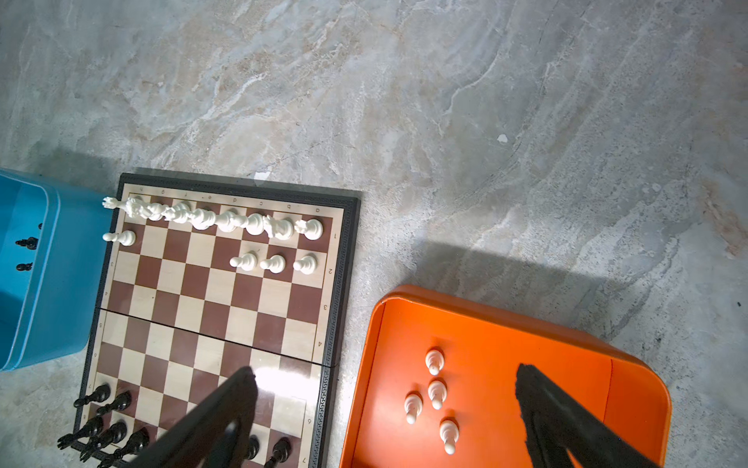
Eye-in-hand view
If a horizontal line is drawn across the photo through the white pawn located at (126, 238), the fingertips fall below it.
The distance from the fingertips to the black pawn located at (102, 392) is 36 cm.
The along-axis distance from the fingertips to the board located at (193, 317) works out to 14 cm.
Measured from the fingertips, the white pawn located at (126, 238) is 34 cm away.
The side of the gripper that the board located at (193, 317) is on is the left.
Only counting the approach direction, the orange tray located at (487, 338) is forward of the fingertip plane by 10 cm.
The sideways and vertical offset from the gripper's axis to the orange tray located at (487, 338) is 9 cm right and 9 cm down.
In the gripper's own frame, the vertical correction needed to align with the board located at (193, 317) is 11 cm down.
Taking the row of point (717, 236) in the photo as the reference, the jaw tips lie below it.
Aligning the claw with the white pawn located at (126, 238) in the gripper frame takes 28 cm left and 5 cm down.
